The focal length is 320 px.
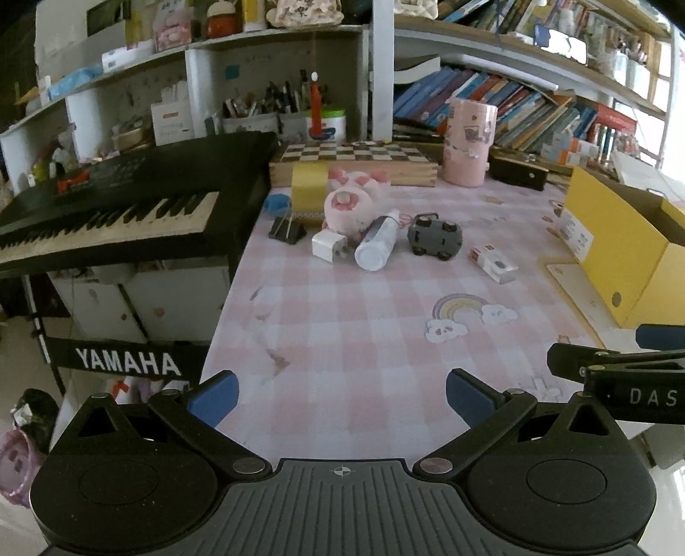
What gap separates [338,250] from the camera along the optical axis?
33.7 cm

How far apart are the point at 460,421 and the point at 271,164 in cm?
46.8

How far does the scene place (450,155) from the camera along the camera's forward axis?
52.0 cm

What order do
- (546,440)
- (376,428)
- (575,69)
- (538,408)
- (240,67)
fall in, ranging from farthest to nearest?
(240,67) → (575,69) → (376,428) → (538,408) → (546,440)

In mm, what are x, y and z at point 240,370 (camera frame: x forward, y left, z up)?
(236, 81, -59)

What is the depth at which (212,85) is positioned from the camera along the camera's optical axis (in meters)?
0.651

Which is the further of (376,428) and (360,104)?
(360,104)

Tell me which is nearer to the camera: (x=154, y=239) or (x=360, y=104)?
(x=154, y=239)

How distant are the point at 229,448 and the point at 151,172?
0.614 metres

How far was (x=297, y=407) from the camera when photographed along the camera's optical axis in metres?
0.212

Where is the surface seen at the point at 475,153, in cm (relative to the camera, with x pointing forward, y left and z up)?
(49.2, -23.2, 24.9)

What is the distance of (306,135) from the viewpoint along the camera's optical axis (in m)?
0.712

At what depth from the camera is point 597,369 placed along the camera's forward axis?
0.101 m

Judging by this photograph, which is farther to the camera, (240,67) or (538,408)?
(240,67)

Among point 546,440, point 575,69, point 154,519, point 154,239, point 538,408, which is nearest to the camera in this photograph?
point 154,519

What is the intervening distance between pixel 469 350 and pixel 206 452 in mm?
232

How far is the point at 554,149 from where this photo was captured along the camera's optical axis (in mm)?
640

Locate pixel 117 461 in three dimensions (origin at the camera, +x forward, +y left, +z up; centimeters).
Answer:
(5.1, 5.1, -3.8)

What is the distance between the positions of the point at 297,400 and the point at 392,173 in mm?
417

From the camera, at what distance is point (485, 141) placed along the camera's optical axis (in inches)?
18.96

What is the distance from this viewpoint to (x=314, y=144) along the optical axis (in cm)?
57.7

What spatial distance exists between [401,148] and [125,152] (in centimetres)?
73.6

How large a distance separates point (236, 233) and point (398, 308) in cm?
23.1
